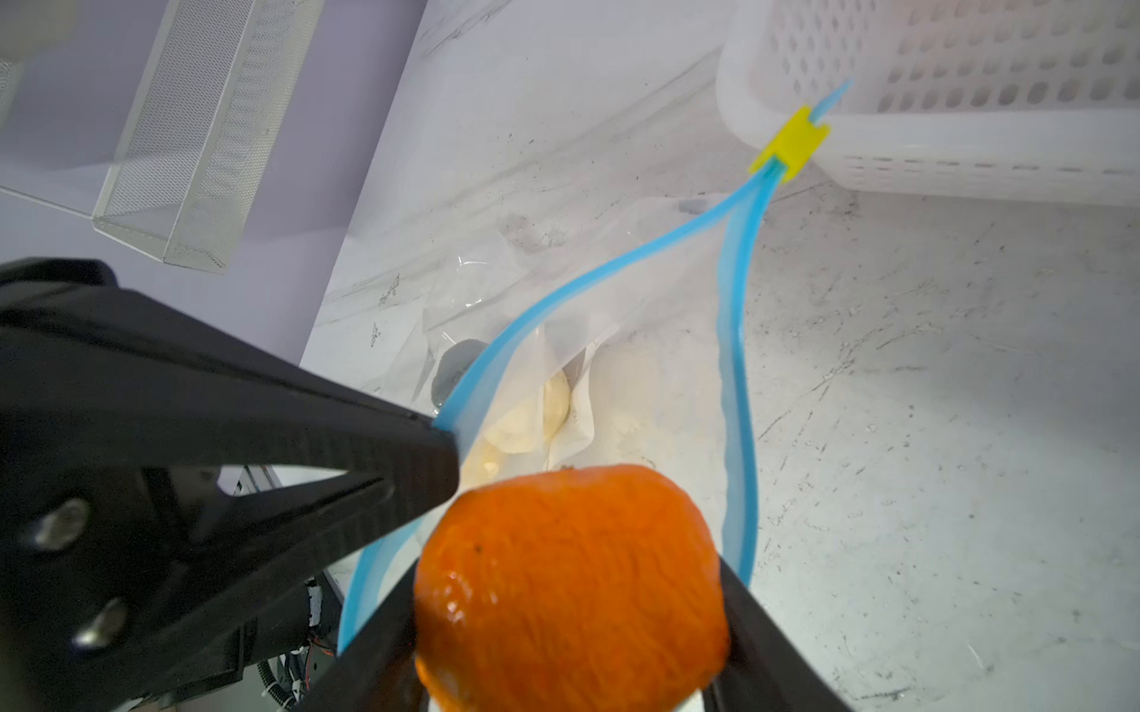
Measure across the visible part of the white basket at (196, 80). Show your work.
Physical size ≈ 15.0 cm
Opposite edges: (136, 93), (274, 141)
Size in pixels = sqrt((274 - 136)^2 + (141 - 93)^2) = 146 px
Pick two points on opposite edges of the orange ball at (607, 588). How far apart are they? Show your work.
Physical size ≈ 5.4 cm
Opposite edges: (414, 588), (721, 588)
Size in pixels = 721 - 414 = 307 px
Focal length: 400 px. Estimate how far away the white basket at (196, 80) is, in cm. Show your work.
Distance from the camera = focal length * physical size / size in pixels = 400 * 15.0 / 146 = 41.1 cm
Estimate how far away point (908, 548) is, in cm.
18.5
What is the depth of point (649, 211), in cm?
30.2
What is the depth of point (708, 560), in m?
0.072
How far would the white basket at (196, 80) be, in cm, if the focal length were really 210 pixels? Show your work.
Distance from the camera = focal length * physical size / size in pixels = 210 * 15.0 / 146 = 21.6 cm
